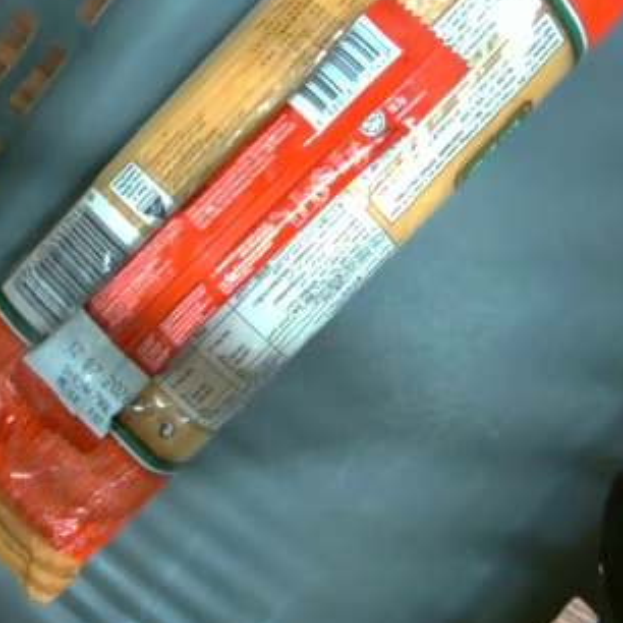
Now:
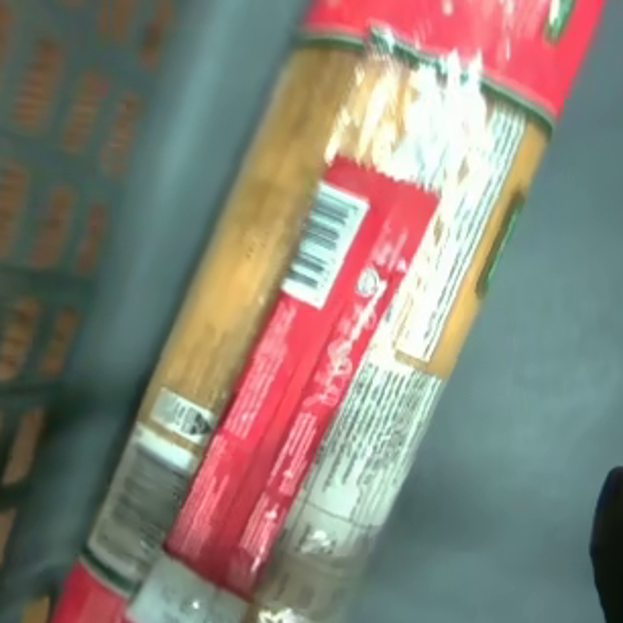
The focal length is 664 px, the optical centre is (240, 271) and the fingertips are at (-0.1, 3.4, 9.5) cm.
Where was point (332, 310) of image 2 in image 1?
[330, 139]
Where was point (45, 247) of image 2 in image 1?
out of view
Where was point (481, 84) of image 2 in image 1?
out of view
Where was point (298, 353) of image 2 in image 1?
[282, 166]
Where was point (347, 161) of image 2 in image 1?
[395, 3]
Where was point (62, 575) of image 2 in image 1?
out of view
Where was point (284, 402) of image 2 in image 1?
[251, 208]
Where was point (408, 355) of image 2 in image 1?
[378, 210]
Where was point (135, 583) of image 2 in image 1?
[41, 333]
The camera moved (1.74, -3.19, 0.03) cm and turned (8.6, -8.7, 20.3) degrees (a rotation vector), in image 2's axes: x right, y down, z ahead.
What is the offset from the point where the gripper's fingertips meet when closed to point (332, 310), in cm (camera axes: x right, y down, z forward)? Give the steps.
In image 1: (330, 139)
Lens distortion: small
With the camera's turn undone = (330, 139) rotated by (-8.6, 8.7, -20.3) degrees = (396, 196)
Disparity in y = 196 - 310 = -114 px
Pixels from centre = 196 - 271 = -75 px
Depth = (focal length * move down - pixels from centre * move ahead) / disparity = (664 * (-3.19) - (-75) * 0.03) / (-114) = (-2118.16 - (-2.25)) / (-114) = -2115.91 / (-114) = 18.6 cm
Right of the camera = (x - centre x) * depth / focal length = (332 - 240) * 18.6 / 664 = 2.6 cm
Down from the camera = (y - centre y) * depth / focal length = (310 - 271) * 18.6 / 664 = 1.1 cm
From the fingertips = (right, down, depth) - fingertips = (2.6, 1.1, 18.6) - (-0.1, 3.4, 9.5) = (2.7, -2.3, 9.1) cm
If I closed now, would that point be between the fingertips? no
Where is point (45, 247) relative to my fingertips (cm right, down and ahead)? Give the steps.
In image 1: out of view, so can't triangulate
Depth by eye ≈ 20.0 cm
Right of the camera = (x - centre x) * depth / focal length = (45 - 240) * 20.0 / 664 = -5.9 cm
Down from the camera = (y - centre y) * depth / focal length = (247 - 271) * 20.0 / 664 = -0.7 cm
From the fingertips = (right, down, depth) - fingertips = (-5.9, -0.7, 20.0) - (-0.1, 3.4, 9.5) = (-5.8, -4.1, 10.5) cm
If I closed now, would that point be between the fingertips? no
